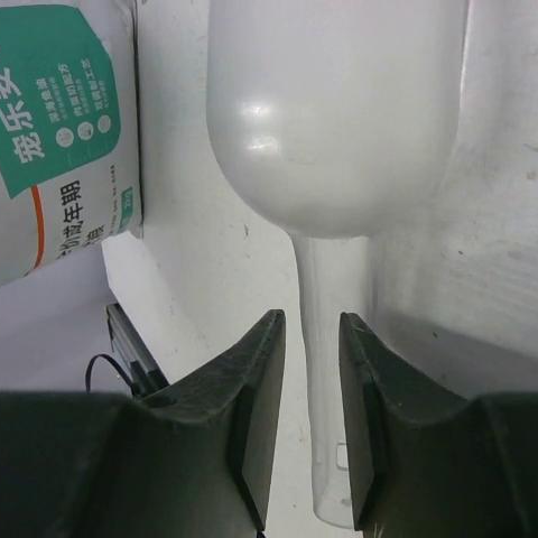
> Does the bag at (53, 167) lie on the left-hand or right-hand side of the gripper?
Left
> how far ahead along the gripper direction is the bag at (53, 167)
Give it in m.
0.153 m
